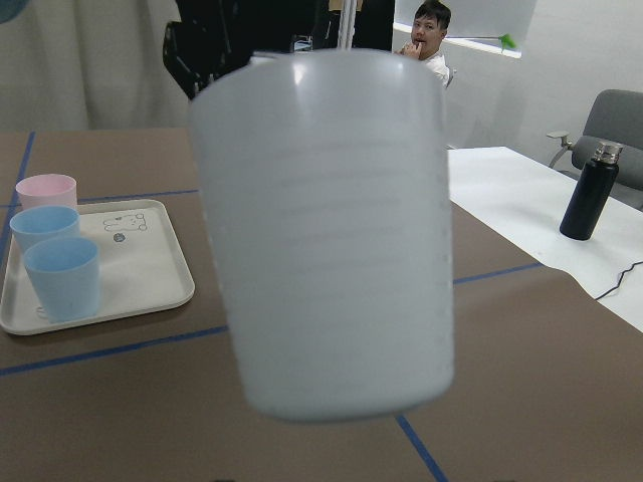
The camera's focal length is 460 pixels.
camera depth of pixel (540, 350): 587 millimetres.
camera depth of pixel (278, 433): 446 millimetres.
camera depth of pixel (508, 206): 1234 millimetres.
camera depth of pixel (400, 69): 136 millimetres.
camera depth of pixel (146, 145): 1085 millimetres.
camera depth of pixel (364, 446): 443 millimetres.
